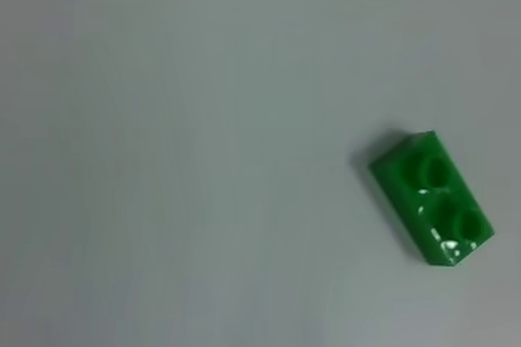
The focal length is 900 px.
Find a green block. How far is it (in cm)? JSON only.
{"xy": [416, 173], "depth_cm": 22.2}
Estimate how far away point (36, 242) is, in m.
0.20
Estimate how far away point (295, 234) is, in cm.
22.2
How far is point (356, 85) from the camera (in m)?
0.23
